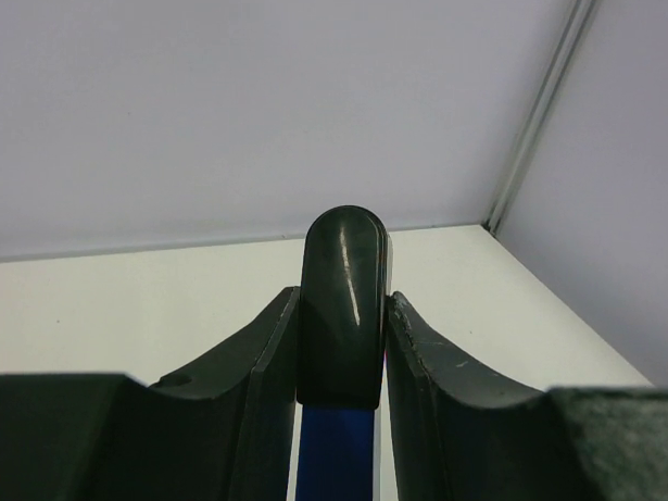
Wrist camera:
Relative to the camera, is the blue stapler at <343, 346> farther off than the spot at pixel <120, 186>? No
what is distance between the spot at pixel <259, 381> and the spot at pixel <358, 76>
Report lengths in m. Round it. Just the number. 0.59
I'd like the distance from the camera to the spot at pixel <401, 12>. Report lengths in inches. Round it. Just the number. 22
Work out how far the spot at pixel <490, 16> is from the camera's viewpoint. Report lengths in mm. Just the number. 615
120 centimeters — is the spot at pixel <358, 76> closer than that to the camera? Yes
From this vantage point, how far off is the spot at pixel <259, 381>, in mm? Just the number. 79
